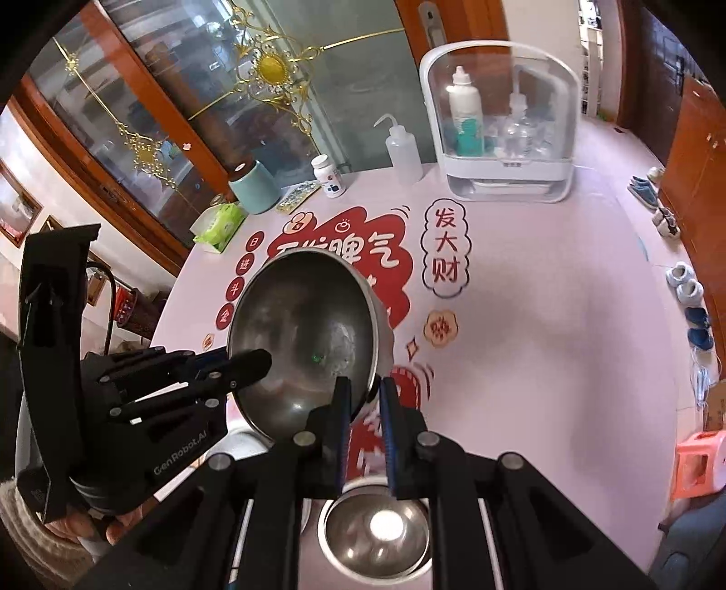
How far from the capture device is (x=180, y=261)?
1.284 m

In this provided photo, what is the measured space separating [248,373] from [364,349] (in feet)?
0.239

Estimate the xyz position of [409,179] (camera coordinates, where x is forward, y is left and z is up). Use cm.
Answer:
(55.0, -10.0, 28.8)

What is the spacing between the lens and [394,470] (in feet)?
0.232

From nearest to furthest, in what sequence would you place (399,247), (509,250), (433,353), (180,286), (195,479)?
(195,479), (433,353), (509,250), (399,247), (180,286)

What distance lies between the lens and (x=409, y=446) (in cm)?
7.7

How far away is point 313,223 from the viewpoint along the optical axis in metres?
0.590

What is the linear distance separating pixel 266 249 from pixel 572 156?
2.145ft

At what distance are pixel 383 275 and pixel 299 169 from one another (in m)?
0.465

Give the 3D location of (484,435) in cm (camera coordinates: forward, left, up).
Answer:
(30.6, -15.4, -15.8)

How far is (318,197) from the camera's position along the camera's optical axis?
0.633m

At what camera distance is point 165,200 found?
0.886 m

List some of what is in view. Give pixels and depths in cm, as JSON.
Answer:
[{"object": "small steel bowl", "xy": [377, 540], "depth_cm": 24.7}]

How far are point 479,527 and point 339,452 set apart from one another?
0.048m

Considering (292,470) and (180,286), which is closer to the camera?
(292,470)

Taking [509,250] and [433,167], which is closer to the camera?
[509,250]

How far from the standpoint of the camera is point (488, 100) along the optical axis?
313 millimetres

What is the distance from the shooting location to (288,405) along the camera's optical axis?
16.7 cm
